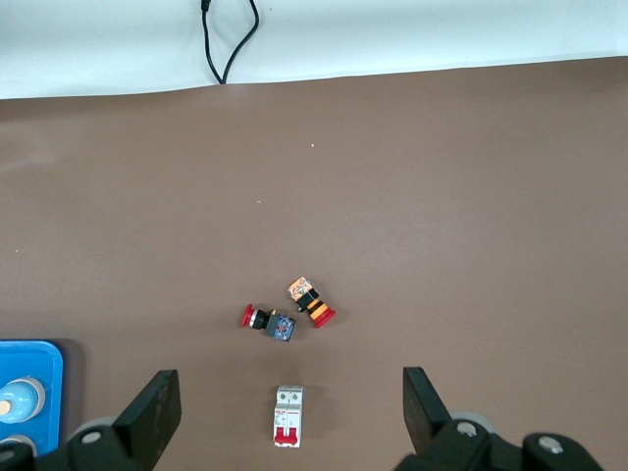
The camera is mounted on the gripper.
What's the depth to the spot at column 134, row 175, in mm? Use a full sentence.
The distance between the camera and the spot at column 134, row 175 comes out to 626 millimeters.
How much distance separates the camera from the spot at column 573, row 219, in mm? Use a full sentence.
From where the picture was taken, the spot at column 573, row 219 is about 603 millimeters away.
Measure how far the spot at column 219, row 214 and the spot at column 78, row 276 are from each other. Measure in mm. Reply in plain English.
Straight-line distance, the spot at column 219, row 214 to the spot at column 78, row 276: 250 millimeters.
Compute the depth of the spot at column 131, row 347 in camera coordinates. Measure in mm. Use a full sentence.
Relative to the camera, the spot at column 131, row 347 sits at a depth of 597 millimeters.
